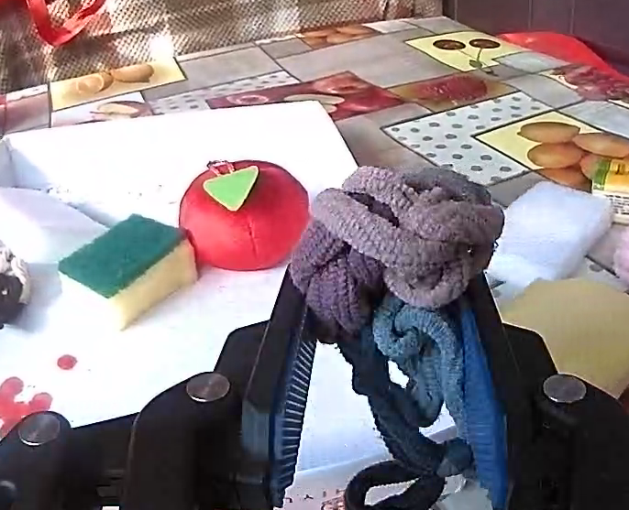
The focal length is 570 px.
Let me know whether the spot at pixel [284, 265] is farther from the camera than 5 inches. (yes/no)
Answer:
yes
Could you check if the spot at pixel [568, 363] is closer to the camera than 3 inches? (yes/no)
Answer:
no
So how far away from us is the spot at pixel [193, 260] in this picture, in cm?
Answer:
28.5 centimetres
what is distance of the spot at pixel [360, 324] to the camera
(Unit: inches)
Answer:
4.1 inches
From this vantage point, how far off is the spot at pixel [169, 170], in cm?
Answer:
39.4 centimetres
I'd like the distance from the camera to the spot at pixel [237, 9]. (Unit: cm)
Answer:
76.3 centimetres
